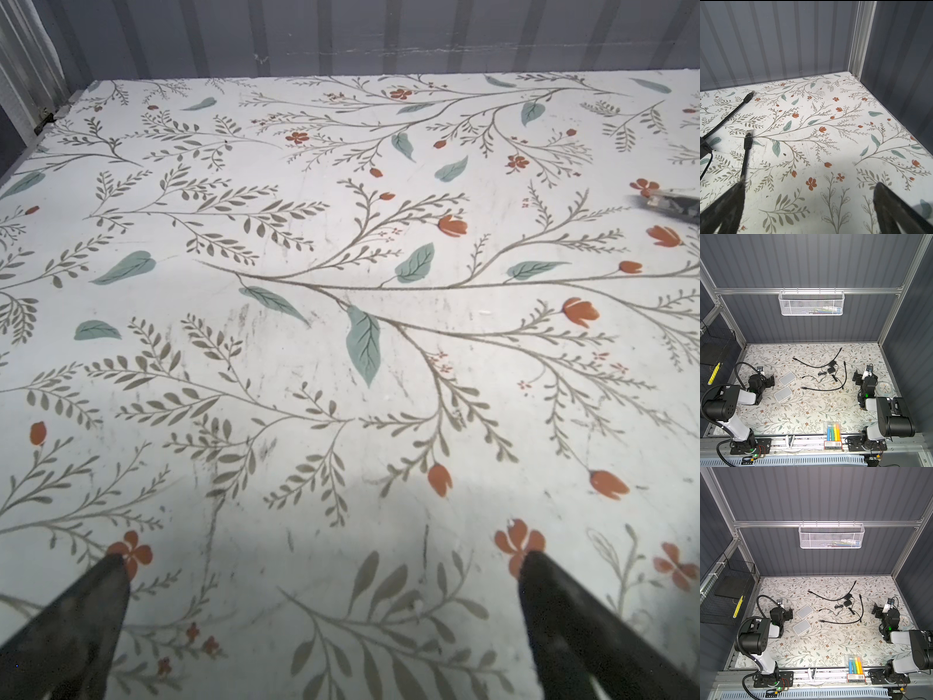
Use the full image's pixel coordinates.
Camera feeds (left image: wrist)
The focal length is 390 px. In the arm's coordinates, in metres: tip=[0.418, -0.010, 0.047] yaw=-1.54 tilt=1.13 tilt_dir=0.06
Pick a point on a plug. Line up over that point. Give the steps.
Plug: at (672, 203)
Spot straight below the gripper: (326, 600)
Gap right in the picture ≈ 0.181 m
Gap up in the picture ≈ 0.161 m
Picture right, in the arm's axes = (cos(yaw), sin(yaw)) = (cos(-1.54), sin(-1.54)) = (0.031, -1.000)
Picture up, in the arm's axes = (-sin(yaw), cos(yaw)) = (1.000, 0.031)
Move = gap right × picture right + gap up × picture up = 0.181 × (0.031, -1.000) + 0.161 × (1.000, 0.031) = (0.167, -0.176) m
Goal = tip + move = (0.418, -0.010) + (0.167, -0.176) = (0.585, -0.186) m
Distance to move = √(0.167² + (-0.176)²) = 0.243 m
Lined up already (within 0.02 m)? 0.243 ≥ 0.02, so no
